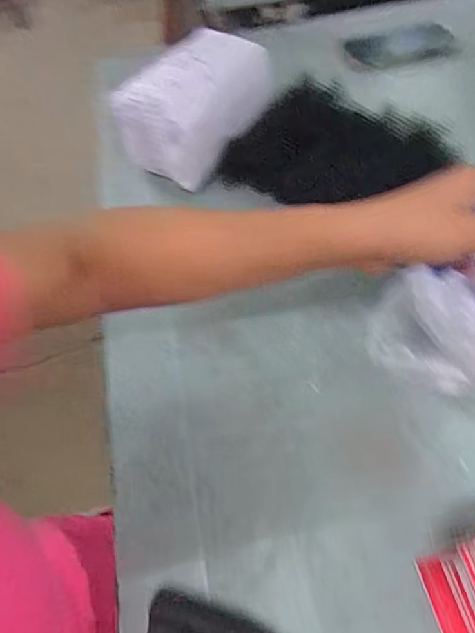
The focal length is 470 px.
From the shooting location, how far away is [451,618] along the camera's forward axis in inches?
11.59

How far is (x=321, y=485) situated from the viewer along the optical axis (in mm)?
361

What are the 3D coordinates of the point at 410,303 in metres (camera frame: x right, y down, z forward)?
(0.159, -0.012, 0.418)

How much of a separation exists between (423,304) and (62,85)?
1.694 ft

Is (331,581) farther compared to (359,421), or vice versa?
(359,421)

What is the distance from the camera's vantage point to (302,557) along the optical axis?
1.110 feet

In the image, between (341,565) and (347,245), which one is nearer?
(347,245)

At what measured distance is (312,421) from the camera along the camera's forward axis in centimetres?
39.4

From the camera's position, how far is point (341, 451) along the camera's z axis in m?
0.373

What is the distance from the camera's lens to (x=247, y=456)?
1.273 ft

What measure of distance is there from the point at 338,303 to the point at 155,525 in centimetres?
25.7

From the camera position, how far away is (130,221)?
334 millimetres

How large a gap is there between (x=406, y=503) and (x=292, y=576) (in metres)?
0.098

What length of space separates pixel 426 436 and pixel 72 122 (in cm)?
59.1

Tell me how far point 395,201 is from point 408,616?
0.893 ft

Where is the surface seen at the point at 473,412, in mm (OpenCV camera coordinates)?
(197, 80, 376)

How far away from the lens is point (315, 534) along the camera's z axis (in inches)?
13.52

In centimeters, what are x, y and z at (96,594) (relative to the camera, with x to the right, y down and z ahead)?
(-10.5, 20.9, 36.0)

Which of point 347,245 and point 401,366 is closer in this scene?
point 347,245

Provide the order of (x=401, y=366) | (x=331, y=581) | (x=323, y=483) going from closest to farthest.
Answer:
(x=331, y=581)
(x=323, y=483)
(x=401, y=366)

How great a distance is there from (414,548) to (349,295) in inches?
9.12

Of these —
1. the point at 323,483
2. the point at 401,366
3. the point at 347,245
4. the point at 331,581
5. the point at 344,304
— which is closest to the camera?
the point at 347,245

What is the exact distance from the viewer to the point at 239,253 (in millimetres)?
316
